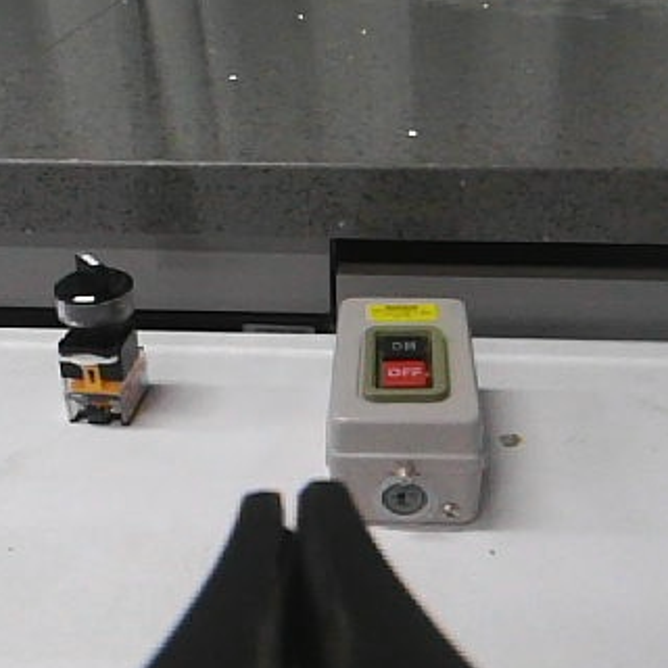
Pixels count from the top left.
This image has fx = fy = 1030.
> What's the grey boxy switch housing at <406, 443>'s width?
About 0.056 m across.
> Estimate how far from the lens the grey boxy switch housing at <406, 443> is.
The camera is 0.377 m from the grey boxy switch housing at <406, 443>.
